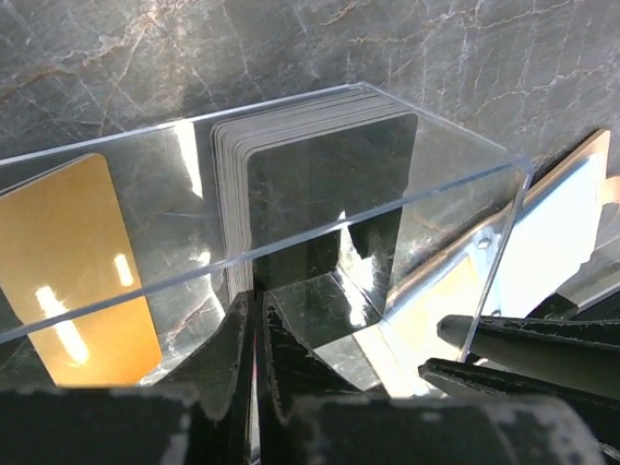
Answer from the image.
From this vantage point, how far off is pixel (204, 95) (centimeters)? 12.9 cm.
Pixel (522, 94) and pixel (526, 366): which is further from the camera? Pixel (522, 94).
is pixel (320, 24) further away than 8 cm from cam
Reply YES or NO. YES.
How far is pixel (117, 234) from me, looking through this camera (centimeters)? 13.4 cm.
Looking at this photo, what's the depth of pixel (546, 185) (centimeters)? 23.7 cm.
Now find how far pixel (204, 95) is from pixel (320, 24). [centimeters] 3.9 cm.
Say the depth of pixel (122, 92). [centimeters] 11.7 cm.
